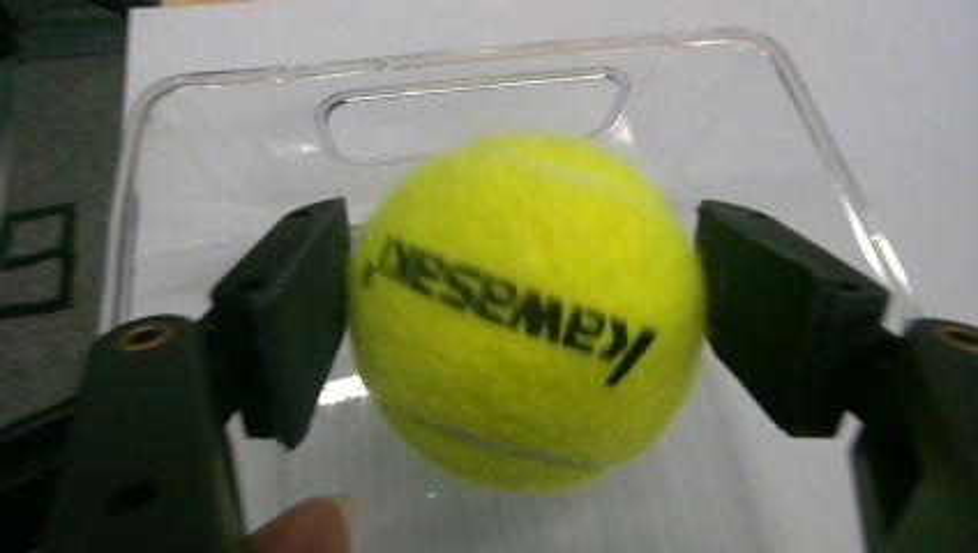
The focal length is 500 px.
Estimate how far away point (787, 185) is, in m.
0.207
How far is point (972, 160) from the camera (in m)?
0.220
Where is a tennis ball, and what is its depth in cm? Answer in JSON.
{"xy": [527, 296], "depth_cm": 8.0}
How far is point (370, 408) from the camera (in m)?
0.162
